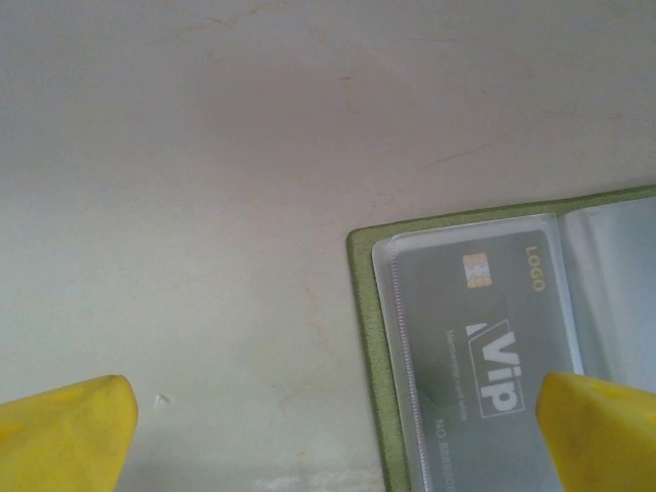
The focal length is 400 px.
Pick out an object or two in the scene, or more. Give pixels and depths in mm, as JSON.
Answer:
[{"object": "grey VIP card", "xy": [482, 329], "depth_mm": 135}]

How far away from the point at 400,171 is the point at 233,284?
2.84 inches

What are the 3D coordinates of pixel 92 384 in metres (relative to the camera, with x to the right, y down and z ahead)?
(-0.050, 0.030, 0.085)

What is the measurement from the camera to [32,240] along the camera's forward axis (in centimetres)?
13.4

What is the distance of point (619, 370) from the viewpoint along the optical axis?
5.47 inches

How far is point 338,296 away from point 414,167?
2.16 inches

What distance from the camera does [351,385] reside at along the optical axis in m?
0.139

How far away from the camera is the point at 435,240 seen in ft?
0.459

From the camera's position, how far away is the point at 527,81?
15.5cm

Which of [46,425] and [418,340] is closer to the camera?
[46,425]

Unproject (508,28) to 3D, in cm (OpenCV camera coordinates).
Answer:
(7.1, -8.5, 15.7)

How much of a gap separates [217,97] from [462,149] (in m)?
0.092

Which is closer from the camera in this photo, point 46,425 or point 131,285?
point 46,425

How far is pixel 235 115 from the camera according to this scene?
0.144 m

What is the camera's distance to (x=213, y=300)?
138 mm

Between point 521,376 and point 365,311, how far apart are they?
57mm

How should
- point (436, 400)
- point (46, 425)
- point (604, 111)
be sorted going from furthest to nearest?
point (604, 111), point (436, 400), point (46, 425)

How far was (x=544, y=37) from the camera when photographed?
15.8 centimetres
